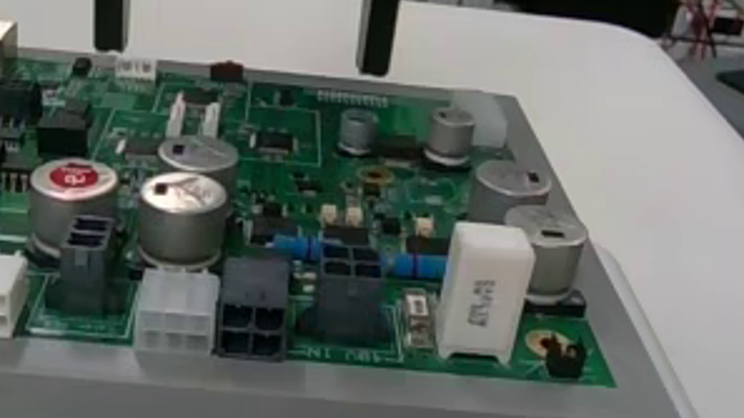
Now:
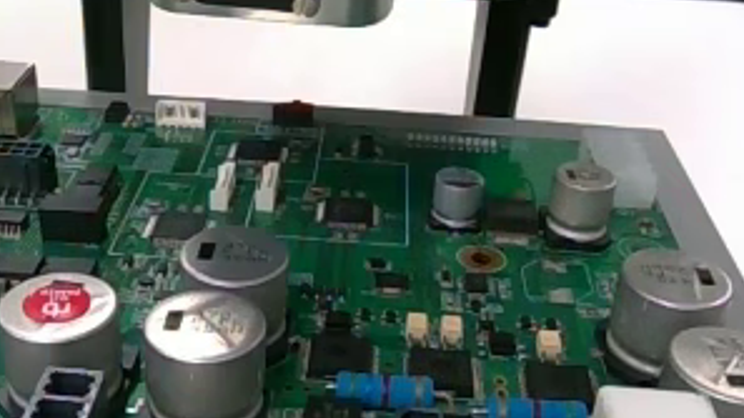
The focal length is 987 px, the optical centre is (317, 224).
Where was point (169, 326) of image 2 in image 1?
[158, 192]
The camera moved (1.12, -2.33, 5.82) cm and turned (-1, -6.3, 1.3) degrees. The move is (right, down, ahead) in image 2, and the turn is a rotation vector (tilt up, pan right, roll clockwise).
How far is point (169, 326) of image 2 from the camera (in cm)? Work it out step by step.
Same point in image 1: (158, 192)
Lens distortion: small
With the camera's turn undone = (158, 192) rotated by (1, 6.3, -1.3) degrees = (267, 178)
Parallax in y = 178 - 326 = -148 px
Pixels from centre = 178 - 224 = -46 px
Depth = (focal length × move down - pixels from centre × move ahead) / parallax = (987 × (-2.33) - (-46) × 5.82) / (-148) = (-2299.71 - (-267.72)) / (-148) = -2031.99 / (-148) = 13.7 cm
